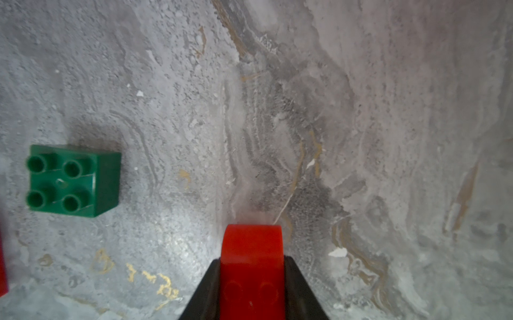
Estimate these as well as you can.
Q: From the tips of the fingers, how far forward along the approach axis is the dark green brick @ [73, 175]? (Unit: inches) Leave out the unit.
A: 0.6
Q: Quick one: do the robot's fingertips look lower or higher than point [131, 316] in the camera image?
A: higher
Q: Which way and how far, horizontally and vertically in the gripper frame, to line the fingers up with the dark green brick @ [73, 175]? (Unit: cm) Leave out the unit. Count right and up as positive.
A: (-8.8, 4.3)
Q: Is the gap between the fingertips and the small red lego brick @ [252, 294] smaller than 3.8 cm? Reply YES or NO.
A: YES
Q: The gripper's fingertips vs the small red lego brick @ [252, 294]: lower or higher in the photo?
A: higher
